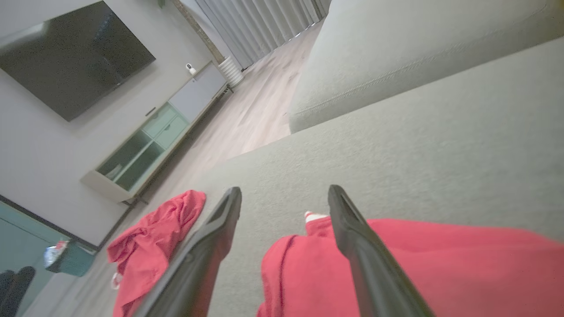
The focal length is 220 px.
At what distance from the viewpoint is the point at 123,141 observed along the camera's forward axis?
1.906 metres

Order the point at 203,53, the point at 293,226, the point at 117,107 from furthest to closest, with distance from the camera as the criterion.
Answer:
the point at 203,53 > the point at 117,107 > the point at 293,226

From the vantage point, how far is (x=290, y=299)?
132 mm

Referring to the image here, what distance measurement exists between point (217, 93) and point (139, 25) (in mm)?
1133

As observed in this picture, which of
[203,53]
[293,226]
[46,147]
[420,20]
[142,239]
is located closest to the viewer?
[293,226]

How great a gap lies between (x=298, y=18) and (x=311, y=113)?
3.352 metres

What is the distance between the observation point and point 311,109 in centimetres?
53.6

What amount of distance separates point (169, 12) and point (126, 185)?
8.134 ft

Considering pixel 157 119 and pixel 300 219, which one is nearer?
pixel 300 219

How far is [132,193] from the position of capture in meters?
1.835

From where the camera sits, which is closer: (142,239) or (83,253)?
(142,239)

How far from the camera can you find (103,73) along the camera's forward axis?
2010 millimetres

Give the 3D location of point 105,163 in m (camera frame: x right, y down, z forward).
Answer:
(-1.510, -0.106, 1.814)

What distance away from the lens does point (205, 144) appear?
7.026 ft

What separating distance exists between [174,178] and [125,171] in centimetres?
43.6

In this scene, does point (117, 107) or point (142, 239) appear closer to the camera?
point (142, 239)

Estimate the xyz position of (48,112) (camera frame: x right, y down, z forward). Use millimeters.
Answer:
(-1933, -522, 1703)

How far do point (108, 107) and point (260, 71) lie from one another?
1.877 meters

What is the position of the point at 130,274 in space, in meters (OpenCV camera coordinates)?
(-0.243, 0.157, 0.339)

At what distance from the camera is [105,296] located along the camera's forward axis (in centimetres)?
123.9

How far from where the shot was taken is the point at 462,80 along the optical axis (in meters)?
0.251

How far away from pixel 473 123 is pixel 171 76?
320.9cm

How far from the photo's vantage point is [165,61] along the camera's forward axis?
8.780 ft
